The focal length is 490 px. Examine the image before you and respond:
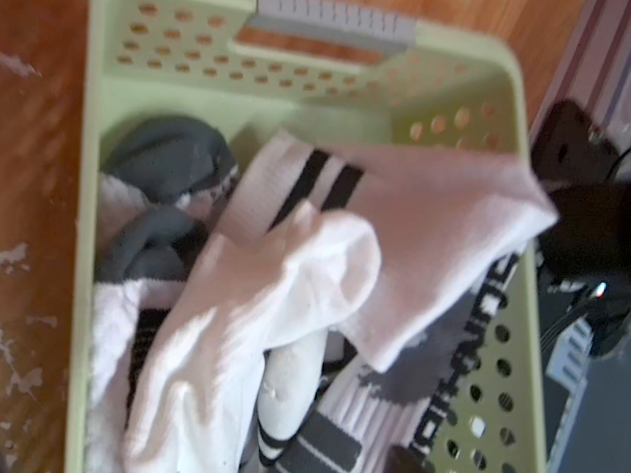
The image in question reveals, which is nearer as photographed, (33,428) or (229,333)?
(229,333)

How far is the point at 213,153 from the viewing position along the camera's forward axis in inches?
9.35

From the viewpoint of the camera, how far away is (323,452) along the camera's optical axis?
225 millimetres

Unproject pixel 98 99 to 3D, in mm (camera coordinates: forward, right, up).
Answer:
(153, -74, 44)

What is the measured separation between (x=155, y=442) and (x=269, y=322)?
5.7cm

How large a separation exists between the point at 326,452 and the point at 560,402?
239 millimetres

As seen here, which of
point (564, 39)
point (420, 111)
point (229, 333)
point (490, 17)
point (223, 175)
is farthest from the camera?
point (564, 39)

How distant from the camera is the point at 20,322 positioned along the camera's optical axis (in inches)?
8.15

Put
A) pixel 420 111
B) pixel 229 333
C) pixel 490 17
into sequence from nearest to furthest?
pixel 229 333 → pixel 420 111 → pixel 490 17

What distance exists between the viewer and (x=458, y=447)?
292mm

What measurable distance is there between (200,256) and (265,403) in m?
0.068

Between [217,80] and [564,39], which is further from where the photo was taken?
[564,39]

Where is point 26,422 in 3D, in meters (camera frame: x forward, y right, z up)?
(0.208, -0.132, -0.081)

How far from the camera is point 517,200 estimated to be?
21.6cm

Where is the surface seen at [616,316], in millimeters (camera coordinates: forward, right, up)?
(443, 214, -53)

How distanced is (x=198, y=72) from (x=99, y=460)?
0.558 ft

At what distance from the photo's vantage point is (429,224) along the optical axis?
0.718 ft

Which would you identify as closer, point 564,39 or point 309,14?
point 309,14

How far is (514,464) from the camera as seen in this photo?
0.878ft

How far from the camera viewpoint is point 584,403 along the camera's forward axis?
1.379 ft

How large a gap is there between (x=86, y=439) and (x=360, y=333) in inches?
4.33

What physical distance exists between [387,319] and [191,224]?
8.7cm

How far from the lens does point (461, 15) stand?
0.375 metres
